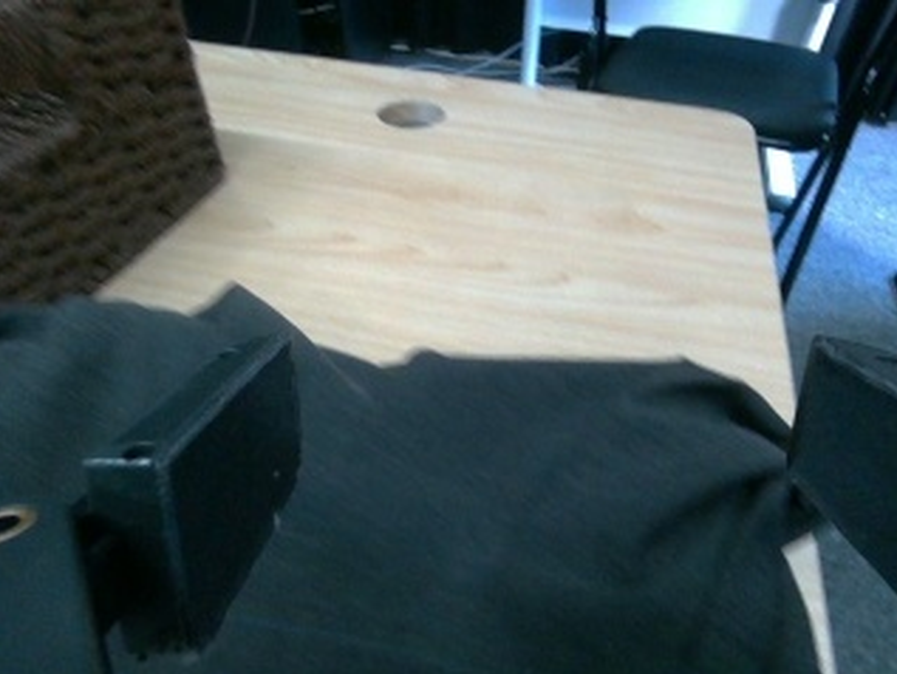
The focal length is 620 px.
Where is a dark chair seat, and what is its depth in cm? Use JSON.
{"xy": [773, 80], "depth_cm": 98.7}
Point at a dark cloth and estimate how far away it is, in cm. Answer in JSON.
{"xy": [536, 522], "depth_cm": 16.4}
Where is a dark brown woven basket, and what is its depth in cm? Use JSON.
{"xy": [52, 157], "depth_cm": 26.0}
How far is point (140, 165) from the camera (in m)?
0.31
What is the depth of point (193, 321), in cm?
20.8
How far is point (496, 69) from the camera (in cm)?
207.8
